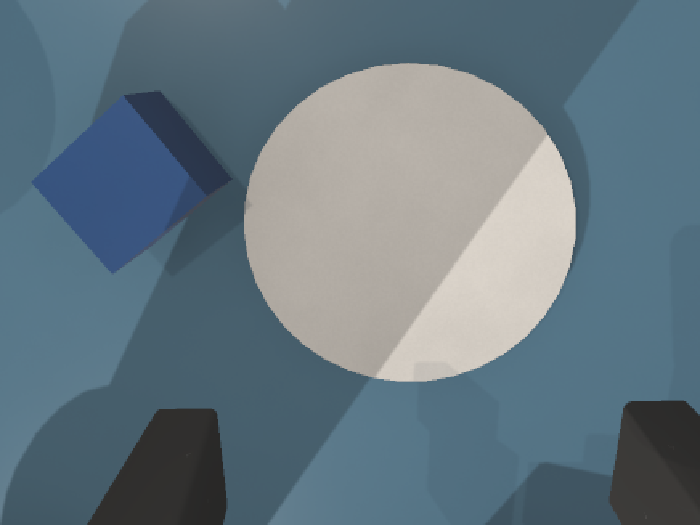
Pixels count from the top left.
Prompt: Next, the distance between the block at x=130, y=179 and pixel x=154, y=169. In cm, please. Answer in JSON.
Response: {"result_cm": 0.8}

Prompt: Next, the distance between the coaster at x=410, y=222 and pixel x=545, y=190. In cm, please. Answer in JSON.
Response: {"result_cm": 3.8}

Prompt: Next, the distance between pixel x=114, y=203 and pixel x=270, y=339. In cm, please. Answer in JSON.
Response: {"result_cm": 6.6}

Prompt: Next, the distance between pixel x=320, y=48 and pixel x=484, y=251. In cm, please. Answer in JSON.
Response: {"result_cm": 7.4}

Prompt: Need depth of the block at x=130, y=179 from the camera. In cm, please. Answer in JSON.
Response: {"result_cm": 16.4}

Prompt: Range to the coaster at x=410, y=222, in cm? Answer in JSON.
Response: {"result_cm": 18.0}

